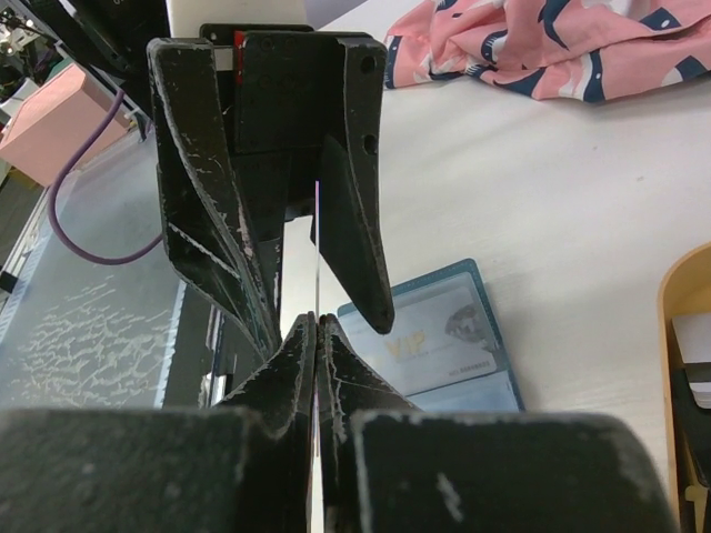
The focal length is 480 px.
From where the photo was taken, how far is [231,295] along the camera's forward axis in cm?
19.9

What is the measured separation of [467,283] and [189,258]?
17.1 centimetres

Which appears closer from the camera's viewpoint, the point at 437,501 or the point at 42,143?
the point at 437,501

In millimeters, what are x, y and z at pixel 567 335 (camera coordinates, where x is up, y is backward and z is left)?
(-40, -288, -123)

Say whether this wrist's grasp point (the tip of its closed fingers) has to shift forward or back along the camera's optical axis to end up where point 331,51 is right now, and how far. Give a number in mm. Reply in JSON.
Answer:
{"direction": "forward", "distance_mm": 51}

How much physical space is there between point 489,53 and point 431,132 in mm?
80

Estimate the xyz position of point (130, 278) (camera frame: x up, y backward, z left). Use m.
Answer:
(-0.014, -0.553, 0.268)

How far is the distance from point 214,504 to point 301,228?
1.427 ft

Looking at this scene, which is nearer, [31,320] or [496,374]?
[496,374]

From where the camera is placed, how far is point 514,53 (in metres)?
0.412

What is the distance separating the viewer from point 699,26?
30.8 centimetres

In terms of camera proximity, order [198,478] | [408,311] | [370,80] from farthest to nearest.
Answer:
[408,311] > [370,80] > [198,478]

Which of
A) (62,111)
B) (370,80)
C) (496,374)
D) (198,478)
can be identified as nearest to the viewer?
(198,478)

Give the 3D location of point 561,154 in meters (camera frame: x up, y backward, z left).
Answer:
(0.082, -0.365, -0.151)

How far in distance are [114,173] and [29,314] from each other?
0.266 metres

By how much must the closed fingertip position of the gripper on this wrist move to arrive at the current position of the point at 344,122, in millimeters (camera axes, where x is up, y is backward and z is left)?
(77, -51, -8)

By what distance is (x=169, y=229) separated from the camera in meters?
0.206

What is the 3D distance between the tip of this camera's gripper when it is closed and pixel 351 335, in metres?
0.194

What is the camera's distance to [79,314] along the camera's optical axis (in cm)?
56.3

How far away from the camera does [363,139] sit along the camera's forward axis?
0.205 m

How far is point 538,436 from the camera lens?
3.4 centimetres

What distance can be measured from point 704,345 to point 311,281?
271 mm

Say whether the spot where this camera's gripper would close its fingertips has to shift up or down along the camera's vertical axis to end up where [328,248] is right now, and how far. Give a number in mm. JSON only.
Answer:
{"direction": "up", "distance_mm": 26}

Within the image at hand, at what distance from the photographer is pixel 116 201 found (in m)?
0.703

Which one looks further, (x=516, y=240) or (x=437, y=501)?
(x=516, y=240)

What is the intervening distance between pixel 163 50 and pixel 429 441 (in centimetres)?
16.8

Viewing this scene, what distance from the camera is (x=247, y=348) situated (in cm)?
40.1
